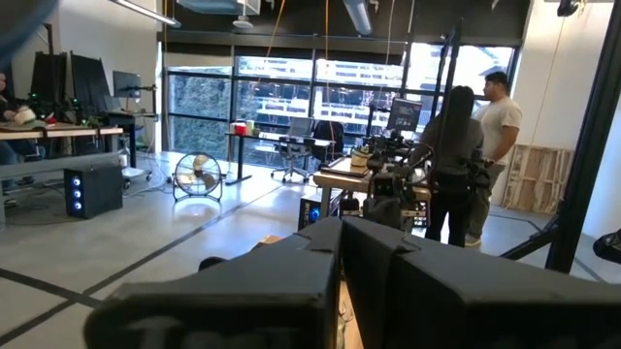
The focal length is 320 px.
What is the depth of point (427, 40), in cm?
446.6
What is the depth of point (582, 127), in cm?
63.6
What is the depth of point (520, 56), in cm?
414.3
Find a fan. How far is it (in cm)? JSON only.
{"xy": [197, 174], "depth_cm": 414.9}
